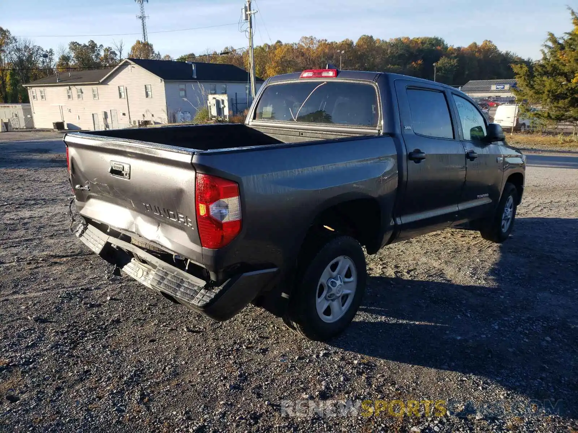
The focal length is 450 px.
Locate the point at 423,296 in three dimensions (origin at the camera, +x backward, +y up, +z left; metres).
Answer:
(-4.40, -0.78, -1.31)

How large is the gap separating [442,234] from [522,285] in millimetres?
1915

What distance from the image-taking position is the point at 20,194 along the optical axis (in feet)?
28.5

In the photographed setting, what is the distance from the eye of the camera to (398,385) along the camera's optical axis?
9.95 feet

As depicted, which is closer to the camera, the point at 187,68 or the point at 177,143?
the point at 177,143

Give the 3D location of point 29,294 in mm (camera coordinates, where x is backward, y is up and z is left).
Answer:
(-4195, -725, 2417)

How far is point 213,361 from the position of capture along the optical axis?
3.27m

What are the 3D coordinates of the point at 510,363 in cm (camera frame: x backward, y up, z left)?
(-331, -108, -163)

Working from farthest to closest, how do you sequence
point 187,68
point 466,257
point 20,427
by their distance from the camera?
point 187,68 > point 466,257 > point 20,427

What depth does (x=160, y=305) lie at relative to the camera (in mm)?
4074

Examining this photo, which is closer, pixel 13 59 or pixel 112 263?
pixel 112 263

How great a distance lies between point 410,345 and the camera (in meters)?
3.52

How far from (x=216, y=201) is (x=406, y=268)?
313 cm

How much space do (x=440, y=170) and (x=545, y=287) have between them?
1664mm

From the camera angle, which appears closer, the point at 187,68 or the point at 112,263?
the point at 112,263

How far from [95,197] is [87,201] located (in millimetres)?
172

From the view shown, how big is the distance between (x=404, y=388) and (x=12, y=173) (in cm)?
1204

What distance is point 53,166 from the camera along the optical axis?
13.2 m

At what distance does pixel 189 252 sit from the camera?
9.23 ft

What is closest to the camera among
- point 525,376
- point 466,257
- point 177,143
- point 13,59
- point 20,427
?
point 20,427

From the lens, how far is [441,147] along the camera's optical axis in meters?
4.50

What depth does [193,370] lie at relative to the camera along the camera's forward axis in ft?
10.3

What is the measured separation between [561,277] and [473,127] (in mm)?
1916
